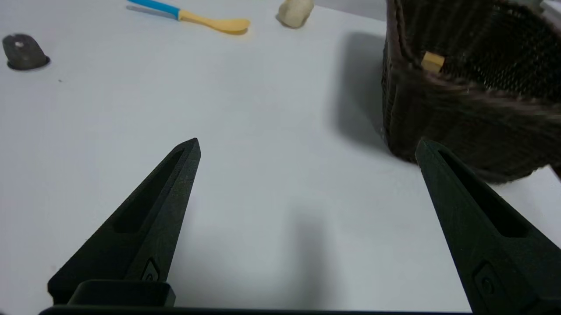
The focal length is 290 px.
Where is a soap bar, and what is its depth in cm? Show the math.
Pixel: (291, 14)
Edge pixels: (278, 14), (309, 14)
Apparent span = 309 - 278 = 31 px
Real span ≈ 5.0 cm
Depth = focal length × real span / apparent span = 290 × 5.0 / 31 = 46.8 cm
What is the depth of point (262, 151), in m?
0.269
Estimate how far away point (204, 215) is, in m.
0.215
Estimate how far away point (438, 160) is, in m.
0.108
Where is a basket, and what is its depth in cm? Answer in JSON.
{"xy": [482, 106], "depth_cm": 21.0}
